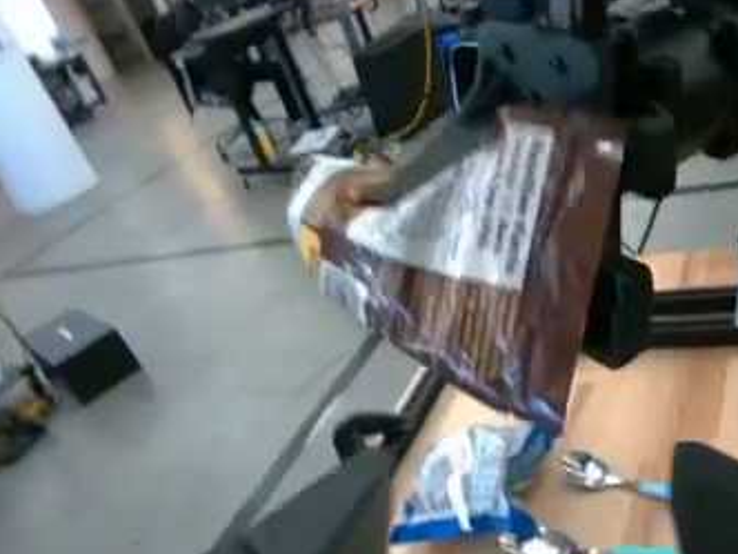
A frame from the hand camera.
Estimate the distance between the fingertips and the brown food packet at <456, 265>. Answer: Roughly 89 mm
